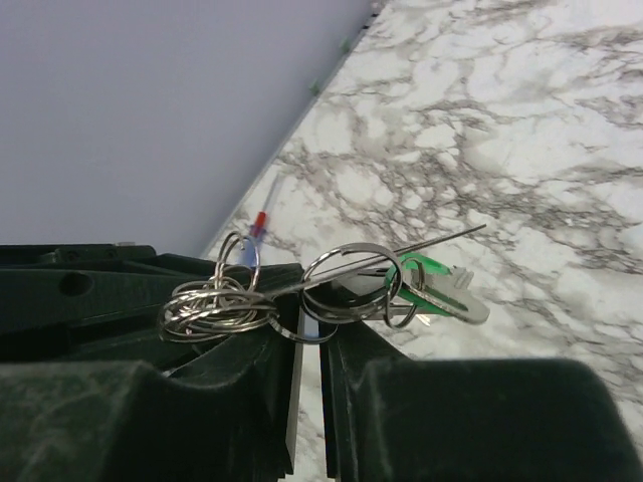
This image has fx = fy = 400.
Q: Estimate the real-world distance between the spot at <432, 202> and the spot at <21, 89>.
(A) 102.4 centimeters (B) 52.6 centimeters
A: (B) 52.6 centimeters
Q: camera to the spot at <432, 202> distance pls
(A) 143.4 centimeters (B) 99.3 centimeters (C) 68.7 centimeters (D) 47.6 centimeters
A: (D) 47.6 centimeters
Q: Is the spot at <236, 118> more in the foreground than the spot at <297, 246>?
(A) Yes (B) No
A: (B) No
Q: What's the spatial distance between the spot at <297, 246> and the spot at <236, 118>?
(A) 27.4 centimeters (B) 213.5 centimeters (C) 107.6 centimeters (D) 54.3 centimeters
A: (A) 27.4 centimeters
